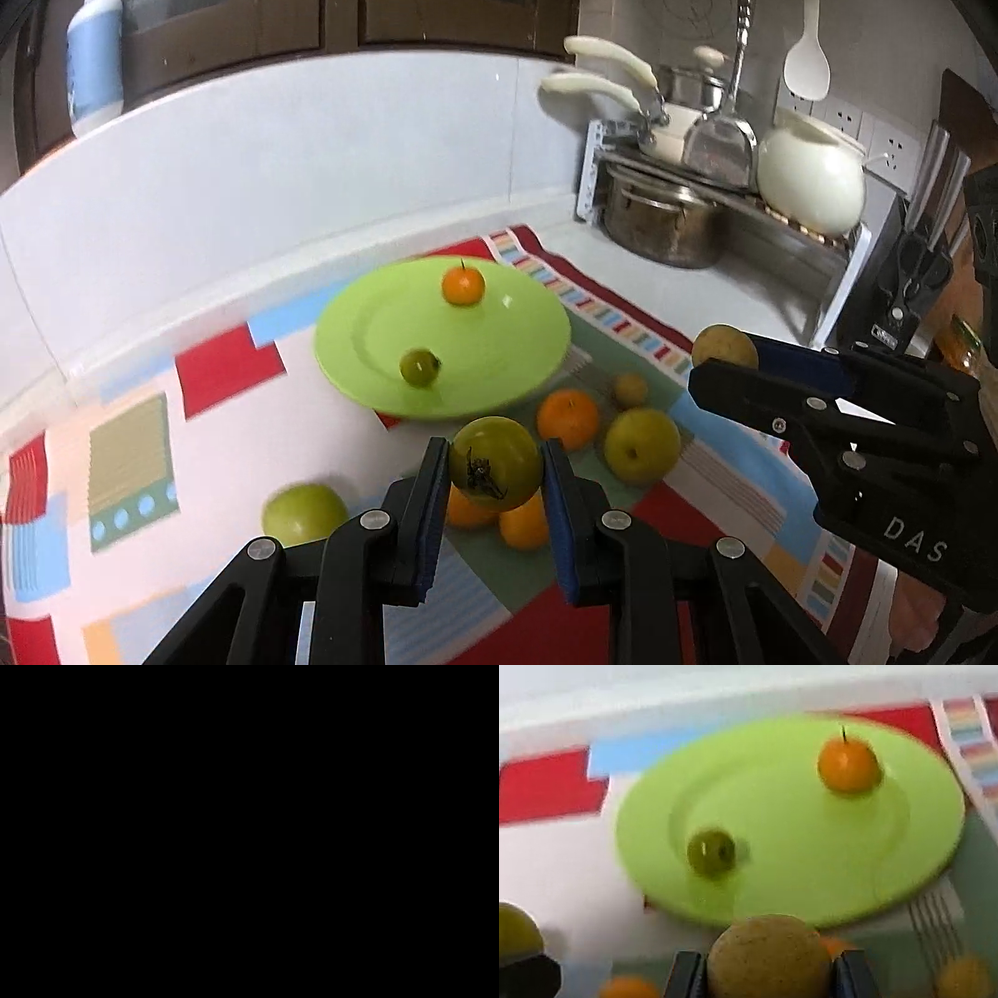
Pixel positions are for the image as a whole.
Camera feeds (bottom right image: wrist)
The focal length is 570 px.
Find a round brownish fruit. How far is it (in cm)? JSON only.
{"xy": [769, 991], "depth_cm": 10.9}
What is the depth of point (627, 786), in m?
0.43
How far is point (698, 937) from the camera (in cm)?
30.0
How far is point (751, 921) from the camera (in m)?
0.12
